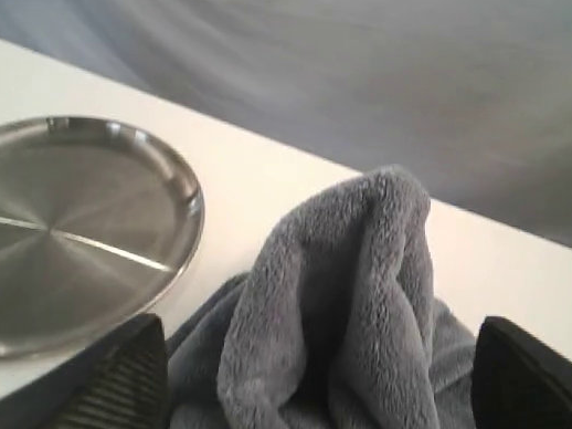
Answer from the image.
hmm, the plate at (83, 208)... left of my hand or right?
Left
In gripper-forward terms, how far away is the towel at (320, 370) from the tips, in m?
Roughly 0.176 m
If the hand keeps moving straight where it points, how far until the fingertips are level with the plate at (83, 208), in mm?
Roughly 365 mm
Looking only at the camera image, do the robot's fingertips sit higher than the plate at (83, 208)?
No
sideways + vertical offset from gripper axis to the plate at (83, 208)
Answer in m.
0.202 m left, then 0.079 m down
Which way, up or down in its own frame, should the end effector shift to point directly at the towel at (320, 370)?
Down
